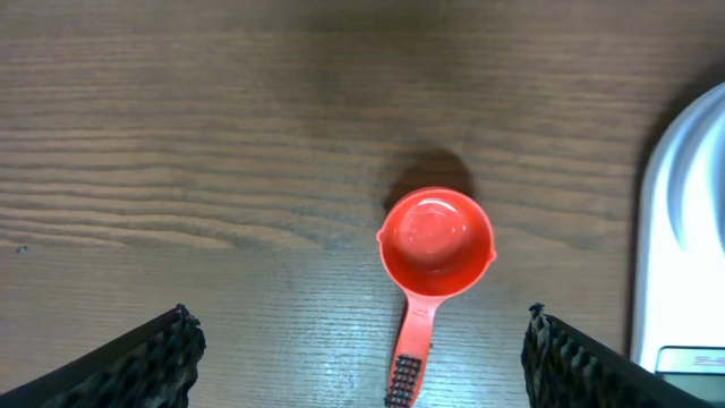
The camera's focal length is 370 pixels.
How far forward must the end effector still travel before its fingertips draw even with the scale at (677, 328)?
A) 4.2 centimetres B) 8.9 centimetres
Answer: B
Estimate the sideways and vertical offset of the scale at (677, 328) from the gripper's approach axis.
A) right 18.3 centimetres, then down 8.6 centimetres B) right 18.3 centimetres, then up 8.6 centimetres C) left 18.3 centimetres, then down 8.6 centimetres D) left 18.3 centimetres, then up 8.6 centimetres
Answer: A
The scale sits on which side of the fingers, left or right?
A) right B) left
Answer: A
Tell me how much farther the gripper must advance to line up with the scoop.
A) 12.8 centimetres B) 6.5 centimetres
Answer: A
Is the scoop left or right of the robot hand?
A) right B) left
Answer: A
